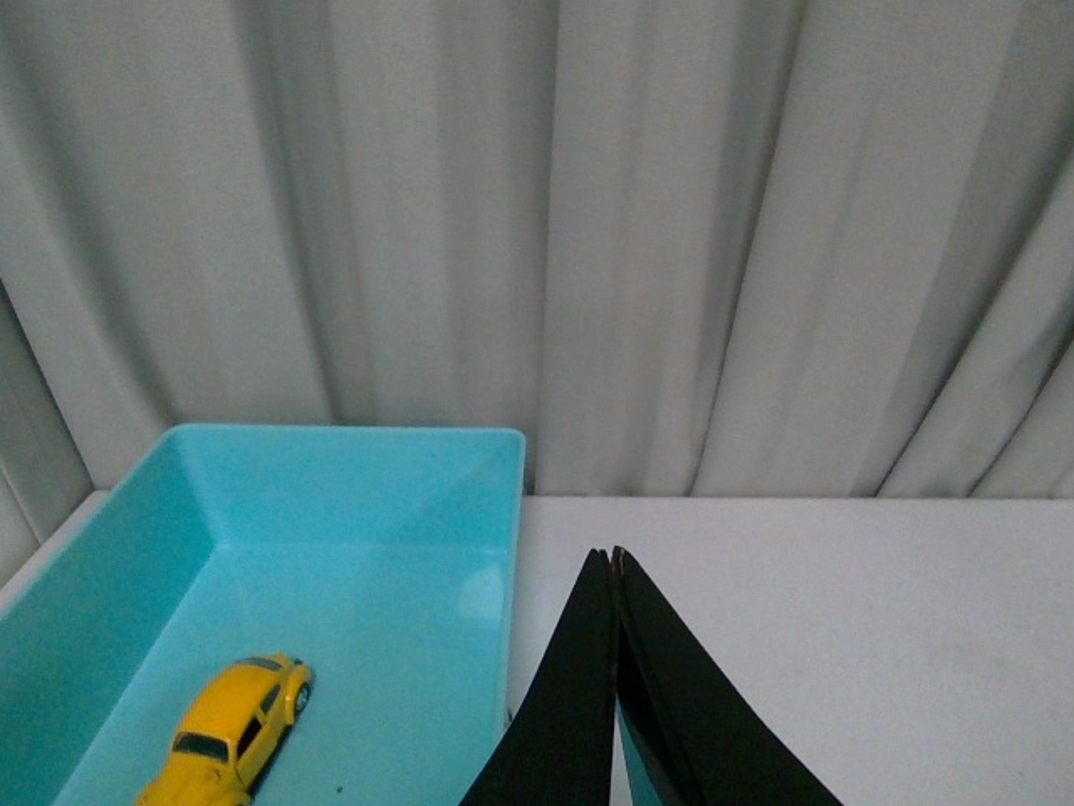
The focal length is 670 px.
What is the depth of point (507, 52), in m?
0.370
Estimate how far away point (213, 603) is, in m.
0.451
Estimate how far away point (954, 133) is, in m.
0.373
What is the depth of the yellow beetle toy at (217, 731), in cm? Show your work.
Physical size ≈ 5.0 cm
Opposite edges: (185, 713), (269, 762)
Size in the image = √((269 - 185)² + (762 - 713)²) = 97 px
Distance = focal length · physical size / size in the image = 670 · 5.0 / 97 = 34.5 cm
